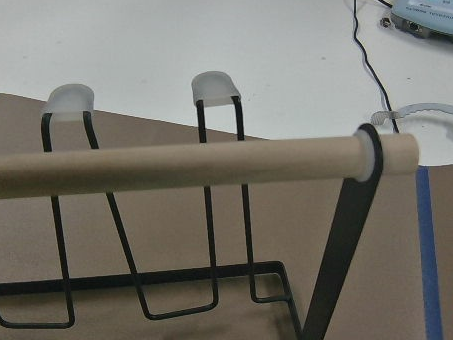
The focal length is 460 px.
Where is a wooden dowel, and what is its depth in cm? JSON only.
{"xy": [40, 174], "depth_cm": 13.9}
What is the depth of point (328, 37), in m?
0.734
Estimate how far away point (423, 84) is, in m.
0.649
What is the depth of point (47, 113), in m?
0.190
